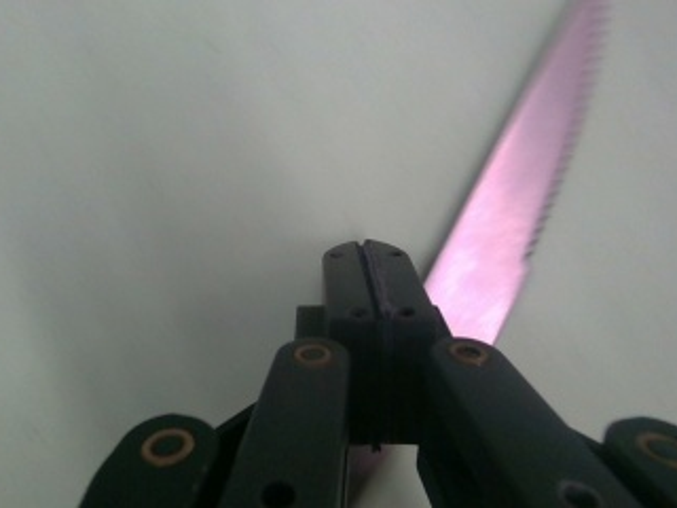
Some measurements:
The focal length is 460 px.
<question>Measure how far the long serrated metal knife at x=517, y=202 and point x=130, y=176 are from each other.</question>
<answer>Estimated: 0.096 m.</answer>
<question>depth from camera for point x=130, y=176</question>
<answer>0.114 m.</answer>
<question>What is the depth value of the long serrated metal knife at x=517, y=202?</question>
<answer>0.112 m.</answer>
<question>I'd like the distance from the camera to point x=250, y=96.</question>
<answer>Approximately 0.115 m.</answer>
<question>Quick one: depth of point x=515, y=358?</question>
<answer>That's 0.110 m.</answer>
<question>What's the z-distance of point x=104, y=138 from the camera?</question>
<answer>Looks like 0.115 m.</answer>
<question>How far from the camera would you say point x=557, y=373 is?</question>
<answer>Estimated at 0.110 m.</answer>
